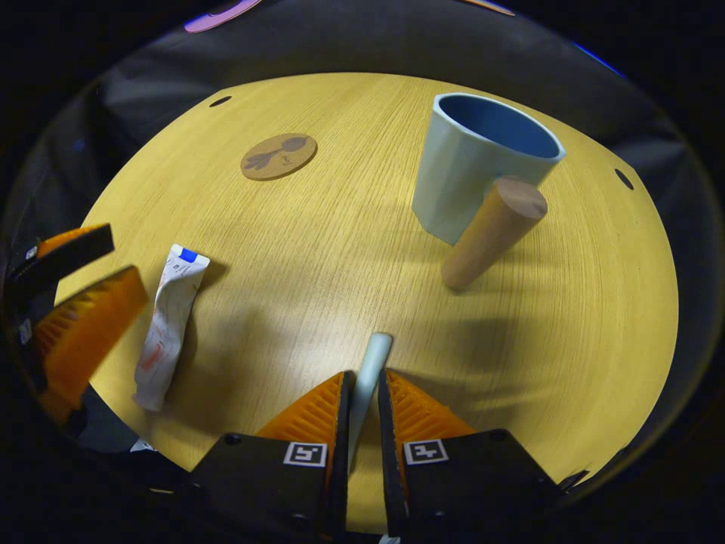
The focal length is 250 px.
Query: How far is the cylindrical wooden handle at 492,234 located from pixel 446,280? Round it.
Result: Going straight from the cylindrical wooden handle at 492,234 to pixel 446,280 covers 7 cm.
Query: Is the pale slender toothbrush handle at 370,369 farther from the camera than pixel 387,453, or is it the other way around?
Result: Comparing the pale slender toothbrush handle at 370,369 with pixel 387,453, the object at greater depth is the pale slender toothbrush handle at 370,369.
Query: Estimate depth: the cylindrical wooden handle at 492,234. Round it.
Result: Measured from the camera, the cylindrical wooden handle at 492,234 is 8 cm away.
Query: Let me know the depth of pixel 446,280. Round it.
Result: From the lens, pixel 446,280 is about 15 cm away.
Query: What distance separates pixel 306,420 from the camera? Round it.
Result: The camera sees pixel 306,420 at a depth of 9 cm.
